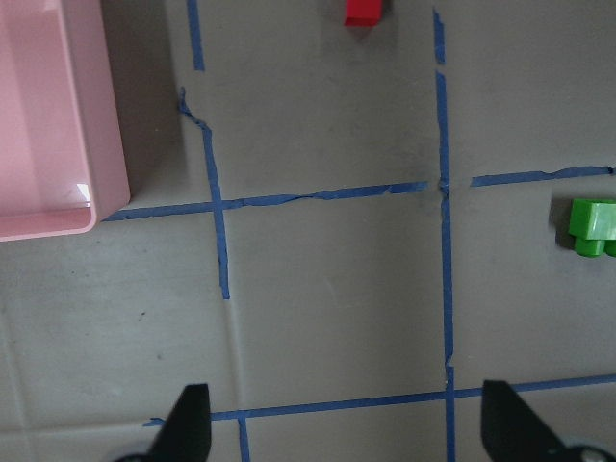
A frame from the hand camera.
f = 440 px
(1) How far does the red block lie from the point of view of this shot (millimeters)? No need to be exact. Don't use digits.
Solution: four hundred seven millimetres
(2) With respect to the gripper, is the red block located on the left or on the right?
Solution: right
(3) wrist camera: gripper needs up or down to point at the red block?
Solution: up
